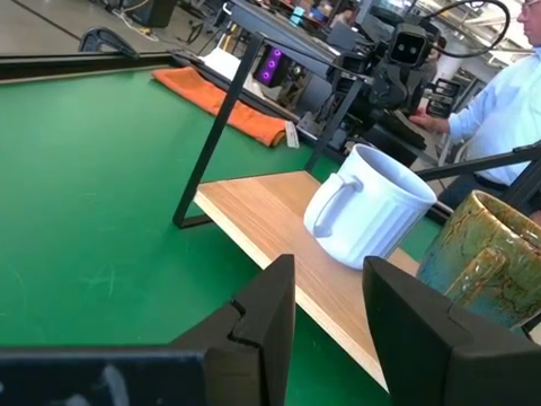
Tell me the distance between the camera and the spot at (x=298, y=381). In millimeters, please. Digits only.
267

In this image, is the spot at (x=434, y=63) over 800 mm away from the camera? (yes/no)
No.

Let me know the depth of the spot at (x=246, y=281). In millimeters, please. Digits only.
327

What distance separates the spot at (x=472, y=247) from the camera (millimeters)? Digits only.
264

Could you work out the distance between the spot at (x=472, y=247) and the spot at (x=70, y=274) (millimeters)? Digits only.
289

Work out how far the spot at (x=70, y=274) is from the camera's viewpoint. In millimeters, please. Digits only.
257

